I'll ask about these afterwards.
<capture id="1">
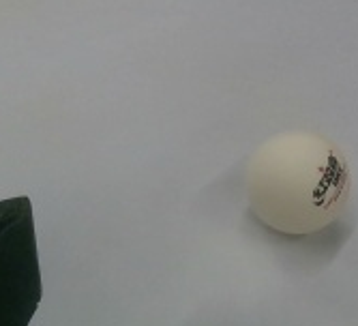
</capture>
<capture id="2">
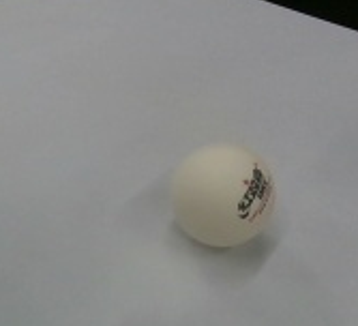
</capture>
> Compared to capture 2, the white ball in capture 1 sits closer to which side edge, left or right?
Right.
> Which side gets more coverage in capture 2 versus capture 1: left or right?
Right.
